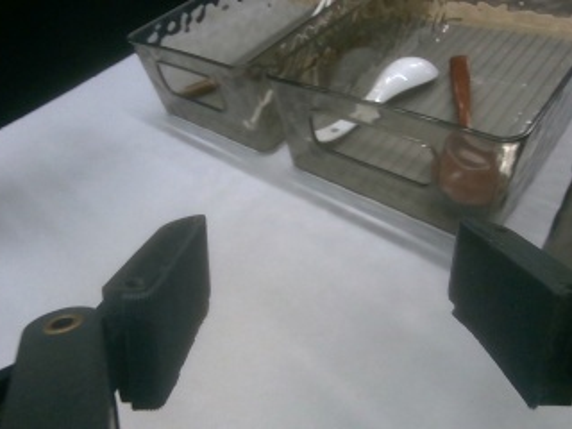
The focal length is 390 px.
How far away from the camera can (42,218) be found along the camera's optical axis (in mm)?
321

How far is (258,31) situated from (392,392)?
39.9 cm

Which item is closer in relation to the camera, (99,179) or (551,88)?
(551,88)

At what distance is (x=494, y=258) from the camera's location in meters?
0.082

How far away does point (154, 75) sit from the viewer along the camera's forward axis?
353 mm

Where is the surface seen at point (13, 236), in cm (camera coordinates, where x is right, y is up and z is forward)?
(-21.8, -1.8, 31.4)

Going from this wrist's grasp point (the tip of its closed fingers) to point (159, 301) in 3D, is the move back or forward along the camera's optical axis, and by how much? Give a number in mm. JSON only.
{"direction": "back", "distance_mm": 42}

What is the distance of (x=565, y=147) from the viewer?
0.825 ft

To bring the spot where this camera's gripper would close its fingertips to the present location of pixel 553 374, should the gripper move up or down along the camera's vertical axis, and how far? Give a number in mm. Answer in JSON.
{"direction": "down", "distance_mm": 23}

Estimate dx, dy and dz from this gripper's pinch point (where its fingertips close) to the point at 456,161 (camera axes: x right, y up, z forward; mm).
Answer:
(71, 32, 72)

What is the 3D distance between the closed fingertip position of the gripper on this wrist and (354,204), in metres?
0.152

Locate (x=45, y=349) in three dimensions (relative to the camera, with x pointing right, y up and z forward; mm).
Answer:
(-36, -20, 59)

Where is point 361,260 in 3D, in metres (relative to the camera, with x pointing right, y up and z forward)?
(0.045, -0.027, 0.229)

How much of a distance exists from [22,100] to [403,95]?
0.514m

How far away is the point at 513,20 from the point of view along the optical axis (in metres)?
0.355

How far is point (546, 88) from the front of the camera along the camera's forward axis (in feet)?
0.963

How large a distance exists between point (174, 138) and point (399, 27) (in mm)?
233

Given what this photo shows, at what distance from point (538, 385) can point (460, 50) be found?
0.355m

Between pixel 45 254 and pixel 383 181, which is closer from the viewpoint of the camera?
pixel 383 181

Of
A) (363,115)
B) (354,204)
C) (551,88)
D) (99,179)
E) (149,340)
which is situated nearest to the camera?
(149,340)

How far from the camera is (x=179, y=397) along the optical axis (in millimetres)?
198

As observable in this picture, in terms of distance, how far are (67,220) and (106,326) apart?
286 mm

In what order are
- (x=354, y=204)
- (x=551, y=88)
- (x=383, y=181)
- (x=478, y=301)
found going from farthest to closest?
(x=551, y=88), (x=354, y=204), (x=383, y=181), (x=478, y=301)

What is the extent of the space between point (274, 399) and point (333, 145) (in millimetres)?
187

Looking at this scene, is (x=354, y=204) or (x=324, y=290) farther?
(x=354, y=204)

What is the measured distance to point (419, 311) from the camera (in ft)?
0.658

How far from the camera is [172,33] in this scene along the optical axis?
1.209 ft
